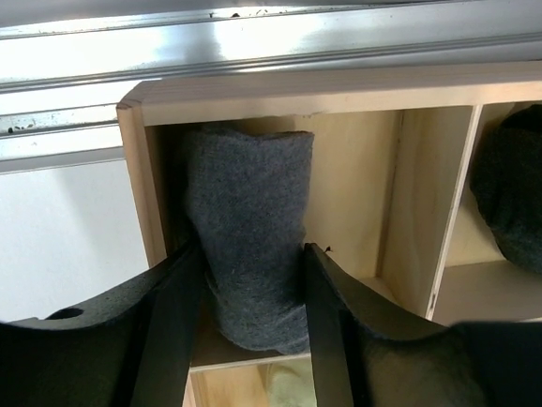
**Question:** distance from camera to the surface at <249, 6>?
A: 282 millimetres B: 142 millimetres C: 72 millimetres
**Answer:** B: 142 millimetres

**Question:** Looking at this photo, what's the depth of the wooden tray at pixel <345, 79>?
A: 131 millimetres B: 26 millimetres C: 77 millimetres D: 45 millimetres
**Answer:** A: 131 millimetres

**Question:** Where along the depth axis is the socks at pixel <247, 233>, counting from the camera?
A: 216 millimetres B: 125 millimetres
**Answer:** B: 125 millimetres

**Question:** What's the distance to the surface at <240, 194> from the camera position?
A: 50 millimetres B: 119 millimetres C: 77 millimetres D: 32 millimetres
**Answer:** B: 119 millimetres

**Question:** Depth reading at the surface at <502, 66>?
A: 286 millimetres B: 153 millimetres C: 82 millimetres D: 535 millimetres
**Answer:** B: 153 millimetres

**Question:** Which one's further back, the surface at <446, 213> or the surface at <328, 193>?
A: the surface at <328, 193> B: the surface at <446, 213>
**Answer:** A: the surface at <328, 193>

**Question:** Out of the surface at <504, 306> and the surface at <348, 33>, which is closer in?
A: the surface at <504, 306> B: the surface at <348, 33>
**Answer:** B: the surface at <348, 33>

